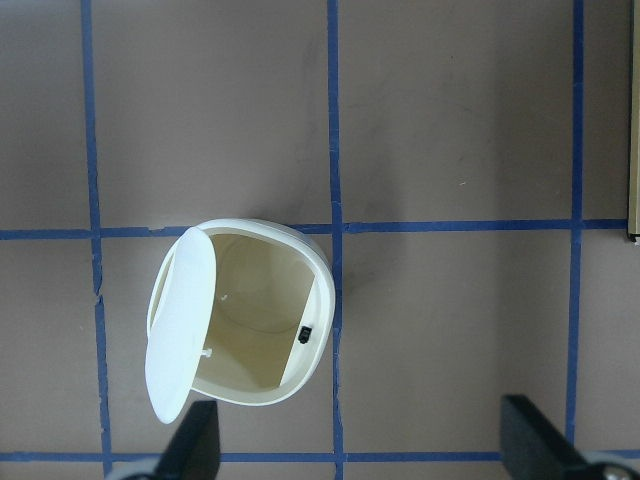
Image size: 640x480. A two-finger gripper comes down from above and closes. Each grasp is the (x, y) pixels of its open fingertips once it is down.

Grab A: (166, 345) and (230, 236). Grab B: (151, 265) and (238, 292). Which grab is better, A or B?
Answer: B

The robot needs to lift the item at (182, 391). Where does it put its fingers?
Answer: [[137, 306], [236, 340]]

